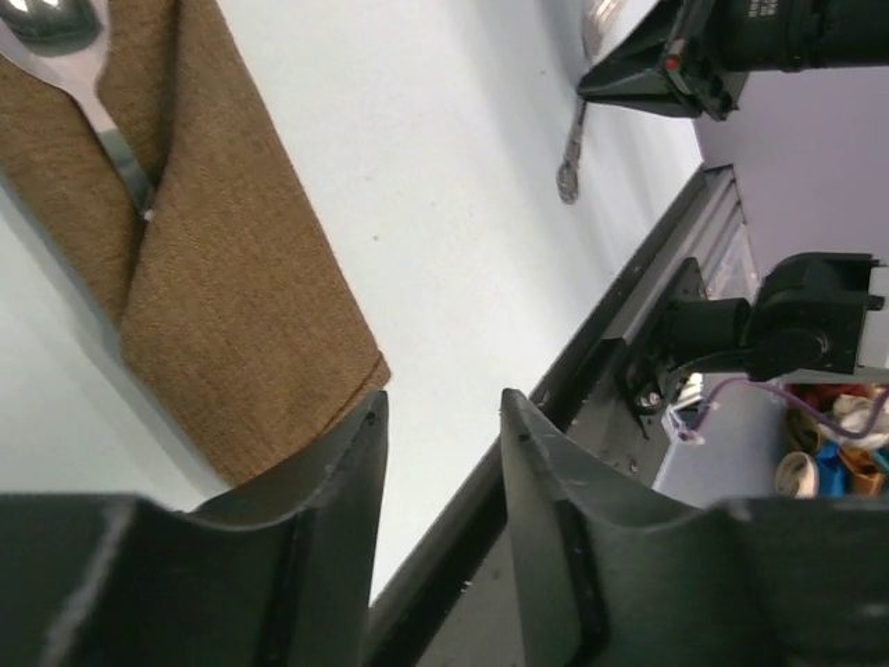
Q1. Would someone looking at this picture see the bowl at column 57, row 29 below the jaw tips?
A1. No.

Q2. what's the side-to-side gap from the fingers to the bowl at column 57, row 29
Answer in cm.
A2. Left: 11.1 cm.

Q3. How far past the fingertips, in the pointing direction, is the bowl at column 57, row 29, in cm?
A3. About 8.7 cm.

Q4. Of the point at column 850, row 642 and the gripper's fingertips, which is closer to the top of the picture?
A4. The gripper's fingertips.

